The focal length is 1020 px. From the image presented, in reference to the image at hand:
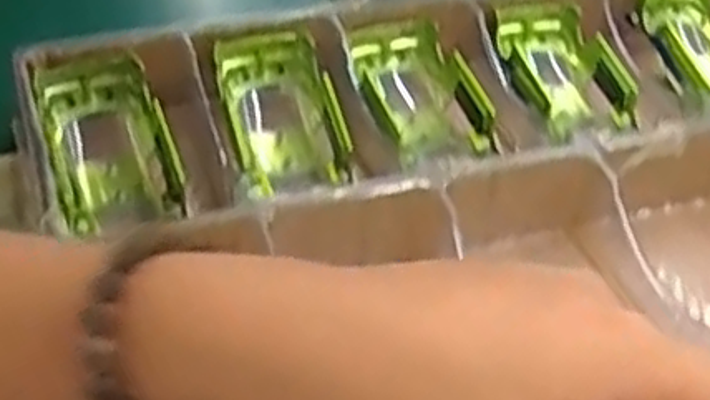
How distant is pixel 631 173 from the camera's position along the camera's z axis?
47.4cm

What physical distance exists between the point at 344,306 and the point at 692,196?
1.064ft

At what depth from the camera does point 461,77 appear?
53.5 cm

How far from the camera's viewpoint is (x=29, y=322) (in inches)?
11.41

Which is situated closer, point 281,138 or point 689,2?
point 281,138

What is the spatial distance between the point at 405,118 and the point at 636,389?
0.333 metres

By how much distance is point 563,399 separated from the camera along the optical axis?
0.232 m

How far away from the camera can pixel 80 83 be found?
517 millimetres

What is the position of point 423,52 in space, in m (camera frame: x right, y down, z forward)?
(0.039, -0.083, 0.575)

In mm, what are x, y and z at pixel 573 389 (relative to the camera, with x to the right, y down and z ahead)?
(50, 44, 233)

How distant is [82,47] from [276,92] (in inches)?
3.99

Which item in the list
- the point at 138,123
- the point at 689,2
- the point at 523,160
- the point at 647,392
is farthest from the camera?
the point at 689,2

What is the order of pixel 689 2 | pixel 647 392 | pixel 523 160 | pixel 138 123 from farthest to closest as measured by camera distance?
pixel 689 2 > pixel 138 123 > pixel 523 160 > pixel 647 392

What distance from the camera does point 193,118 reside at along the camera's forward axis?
55.1 cm

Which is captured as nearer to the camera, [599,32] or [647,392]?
[647,392]

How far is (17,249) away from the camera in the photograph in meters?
0.286

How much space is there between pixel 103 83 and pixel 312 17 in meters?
0.114

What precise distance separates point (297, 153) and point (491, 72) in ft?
0.401

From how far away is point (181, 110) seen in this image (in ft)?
1.798

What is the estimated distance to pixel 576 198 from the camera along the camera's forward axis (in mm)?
490

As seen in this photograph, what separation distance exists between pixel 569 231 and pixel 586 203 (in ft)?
0.054

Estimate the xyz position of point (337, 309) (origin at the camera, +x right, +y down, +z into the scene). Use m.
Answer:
(-0.004, 0.026, 0.243)

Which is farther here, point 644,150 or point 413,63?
point 413,63
